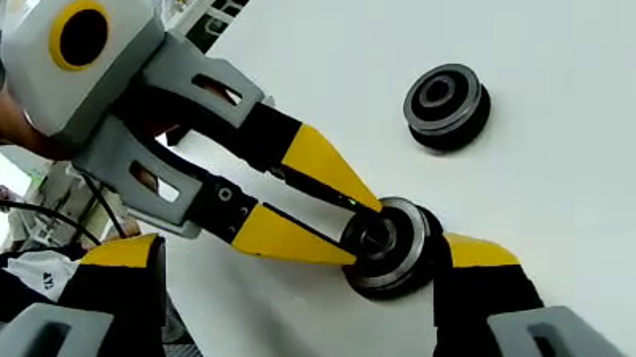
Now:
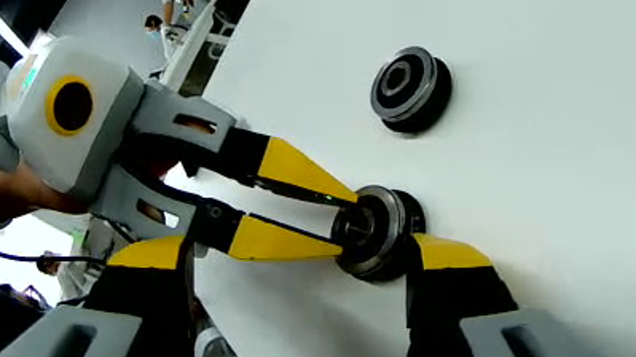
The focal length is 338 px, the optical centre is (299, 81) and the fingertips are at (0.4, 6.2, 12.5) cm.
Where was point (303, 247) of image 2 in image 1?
[313, 250]
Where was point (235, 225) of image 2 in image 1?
[245, 213]
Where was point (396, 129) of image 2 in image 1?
[425, 143]
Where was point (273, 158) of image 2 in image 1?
[301, 147]
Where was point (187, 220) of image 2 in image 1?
[188, 197]
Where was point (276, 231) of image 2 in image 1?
[289, 228]
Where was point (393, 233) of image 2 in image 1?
[416, 252]
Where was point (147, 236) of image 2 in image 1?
[135, 207]
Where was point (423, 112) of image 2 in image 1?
[459, 131]
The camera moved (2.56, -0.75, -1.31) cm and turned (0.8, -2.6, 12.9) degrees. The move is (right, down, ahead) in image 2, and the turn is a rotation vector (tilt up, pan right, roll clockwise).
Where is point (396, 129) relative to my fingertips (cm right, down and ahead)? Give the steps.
In image 1: (425, 143)
Lens distortion: too large to triangulate
Depth ≈ 16.5 cm
Right of the camera ≈ 4.9 cm
Down from the camera ≈ 2.4 cm
Offset = (right, down, depth) − fingertips = (4.9, 2.4, 16.5) − (0.4, 6.2, 12.5) = (4.5, -3.8, 4.0) cm
Between the fingers? no
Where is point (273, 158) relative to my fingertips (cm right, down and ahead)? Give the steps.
In image 1: (301, 147)
Lens distortion: small
With the camera's turn undone = (301, 147) rotated by (-0.8, 2.6, -12.9) degrees = (332, 148)
Shift in x = 332 − 273 = 59 px
Pixels from centre = 332 − 299 = 33 px
Depth = (focal length × move right − pixels from centre × move ahead) / shift = (338 × 2.56 − 33 × (-1.31)) / 59 = (865.28 − (-43.23)) / 59 = 908.51 / 59 = 15.4 cm
Right of the camera = (x − centre x) × depth / focal length = (273 − 299) × 15.4 / 338 = -1.2 cm
Down from the camera = (y − centre y) × depth / focal length = (158 − 81) × 15.4 / 338 = 3.5 cm
Offset = (right, down, depth) − fingertips = (-1.2, 3.5, 15.4) − (0.4, 6.2, 12.5) = (-1.6, -2.7, 2.9) cm
Between the fingers? no
